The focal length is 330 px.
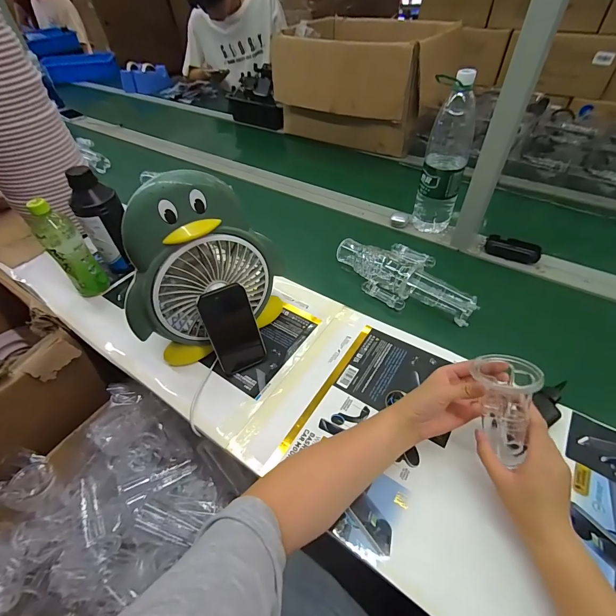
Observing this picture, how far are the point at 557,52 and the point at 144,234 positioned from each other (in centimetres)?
195.7

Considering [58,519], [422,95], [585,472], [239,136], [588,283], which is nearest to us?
[585,472]

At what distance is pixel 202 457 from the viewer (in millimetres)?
634

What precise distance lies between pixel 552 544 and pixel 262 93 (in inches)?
57.87

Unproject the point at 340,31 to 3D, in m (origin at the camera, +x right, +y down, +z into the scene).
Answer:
(0.126, -1.084, 1.296)

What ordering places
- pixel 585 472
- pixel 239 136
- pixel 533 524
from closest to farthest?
1. pixel 533 524
2. pixel 585 472
3. pixel 239 136

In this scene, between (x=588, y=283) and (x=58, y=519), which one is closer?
(x=58, y=519)

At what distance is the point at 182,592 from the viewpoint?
237 millimetres

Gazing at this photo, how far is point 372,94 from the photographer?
3.237 feet

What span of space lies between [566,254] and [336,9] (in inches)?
88.58

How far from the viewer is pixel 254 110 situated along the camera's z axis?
4.442ft

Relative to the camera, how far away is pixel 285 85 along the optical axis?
1126 mm

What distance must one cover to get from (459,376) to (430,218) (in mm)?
520

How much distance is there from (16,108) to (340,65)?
805mm

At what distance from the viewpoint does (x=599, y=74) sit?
4.590 feet

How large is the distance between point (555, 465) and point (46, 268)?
101.0 cm

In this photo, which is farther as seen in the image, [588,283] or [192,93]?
[192,93]

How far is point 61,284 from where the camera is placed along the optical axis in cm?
75.2

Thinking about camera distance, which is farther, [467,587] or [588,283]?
[588,283]

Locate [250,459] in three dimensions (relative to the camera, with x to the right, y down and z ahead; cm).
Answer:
(-8.1, 21.3, 46.6)

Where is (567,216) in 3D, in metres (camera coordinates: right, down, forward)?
(0.817, -0.288, 1.039)

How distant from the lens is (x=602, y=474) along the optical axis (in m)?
0.44

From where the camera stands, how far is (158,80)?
1.75 m
